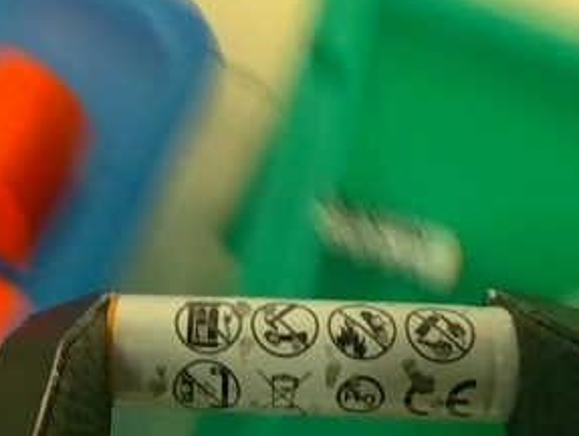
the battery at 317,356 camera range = 0.09 m
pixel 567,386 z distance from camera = 0.08 m
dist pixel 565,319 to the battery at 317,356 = 0.03 m
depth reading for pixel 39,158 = 0.18 m
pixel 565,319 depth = 0.09 m
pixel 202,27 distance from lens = 0.18 m
